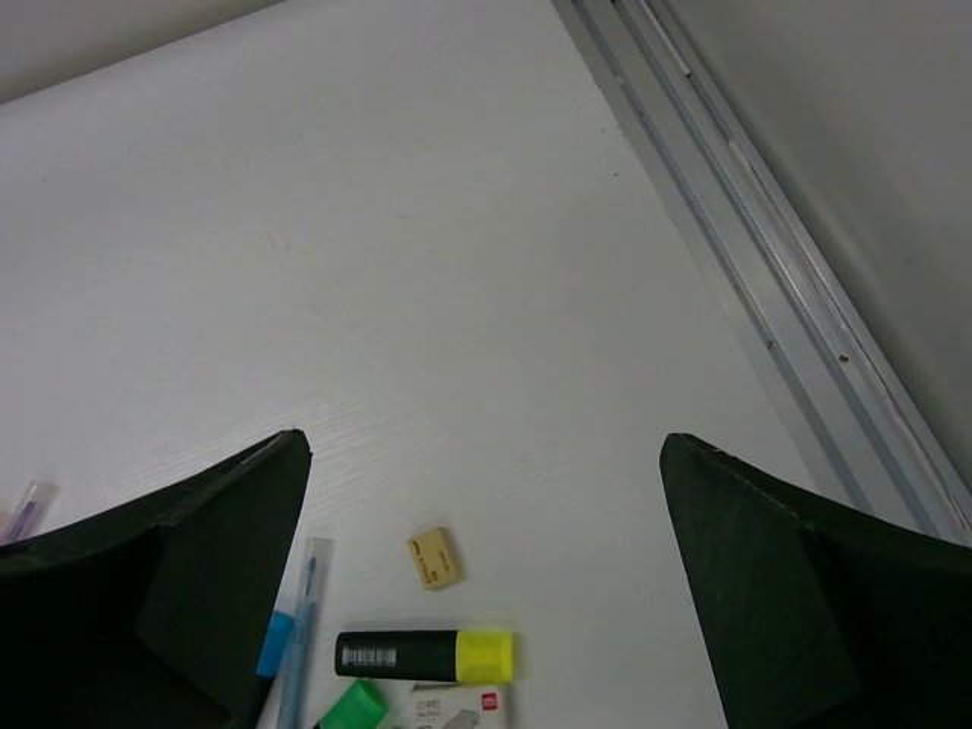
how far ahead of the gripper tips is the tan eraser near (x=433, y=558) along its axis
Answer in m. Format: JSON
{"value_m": 0.06}

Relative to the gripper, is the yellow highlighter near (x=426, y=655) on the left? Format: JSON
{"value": true}

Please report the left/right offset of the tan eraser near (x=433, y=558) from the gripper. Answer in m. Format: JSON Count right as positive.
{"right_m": -0.03}

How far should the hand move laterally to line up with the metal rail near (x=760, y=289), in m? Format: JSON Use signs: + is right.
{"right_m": 0.20}

